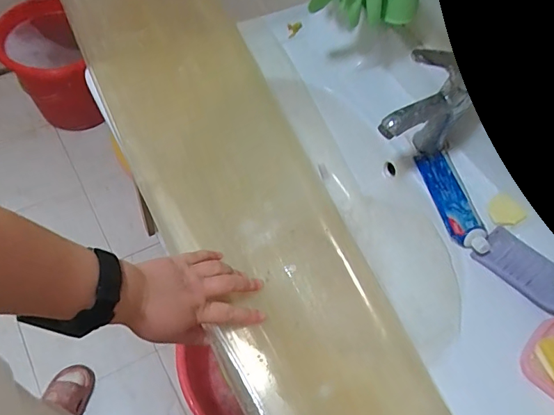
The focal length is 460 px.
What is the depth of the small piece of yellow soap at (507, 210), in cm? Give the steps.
Edge pixels: (488, 211), (526, 211)
Physical span ≈ 5.2 cm
Span in the image = 526 - 488 = 38 px
Depth = focal length · physical span / span in the image = 460 · 5.2 / 38 = 62.9 cm
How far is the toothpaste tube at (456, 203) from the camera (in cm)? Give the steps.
Edge pixels: (427, 155), (480, 255)
Physical span ≈ 15.5 cm
Span in the image = √((480 - 427)² + (255 - 155)²) = 113 px
Depth = focal length · physical span / span in the image = 460 · 15.5 / 113 = 63.1 cm
